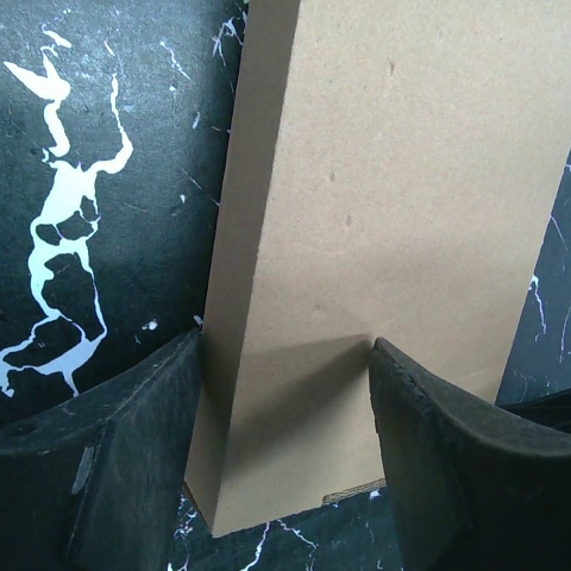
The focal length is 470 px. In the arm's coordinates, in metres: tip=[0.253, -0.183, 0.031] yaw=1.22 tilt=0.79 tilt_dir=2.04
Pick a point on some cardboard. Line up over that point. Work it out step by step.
Cardboard: pixel (405, 127)
Where the gripper would land: (283, 347)
Error right in the picture ≈ 0.032 m
Error up in the picture ≈ 0.067 m
Picture right, in the arm's axes = (cos(yaw), sin(yaw)) = (cos(1.22), sin(1.22)) = (0.344, 0.939)
Picture up, in the arm's axes = (-sin(yaw), cos(yaw)) = (-0.939, 0.344)
Move = error right × picture right + error up × picture up = 0.032 × (0.344, 0.939) + 0.067 × (-0.939, 0.344) = (-0.052, 0.053) m
Goal = tip + move = (0.253, -0.183) + (-0.052, 0.053) = (0.201, -0.130) m
Distance to move = √((-0.052)² + 0.053²) = 0.074 m
Lined up to begin with (within 0.02 m)? 0.074 ≥ 0.02, so no
